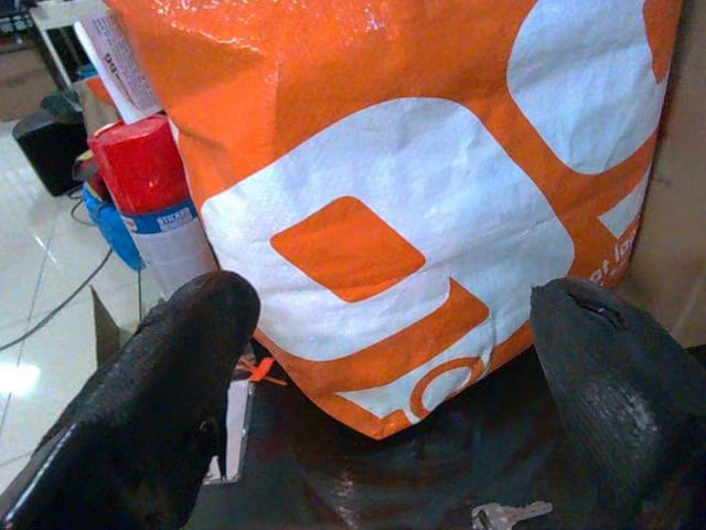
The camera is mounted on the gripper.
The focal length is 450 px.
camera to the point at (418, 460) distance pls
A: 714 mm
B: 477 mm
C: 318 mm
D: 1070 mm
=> C
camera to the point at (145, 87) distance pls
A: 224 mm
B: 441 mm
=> A
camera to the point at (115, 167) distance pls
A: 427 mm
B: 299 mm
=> B
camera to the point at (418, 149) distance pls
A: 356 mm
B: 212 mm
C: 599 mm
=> B
